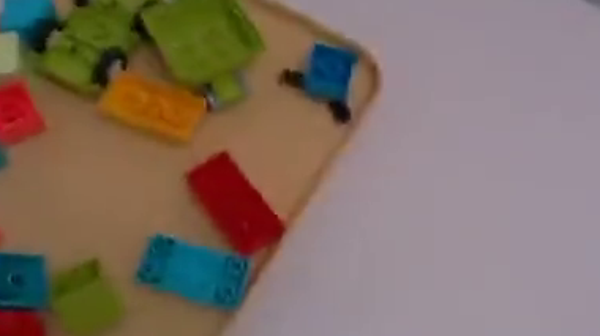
Operator: If an object sitting exactly at the photo's centre swapped places with the orange brick at (153, 108), which way would that object move, right or left?
Robot: left
Operator: For the quickest grab of the tray at (117, 199), should the gripper parked at the left or right edge of the picture be used?
Robot: left
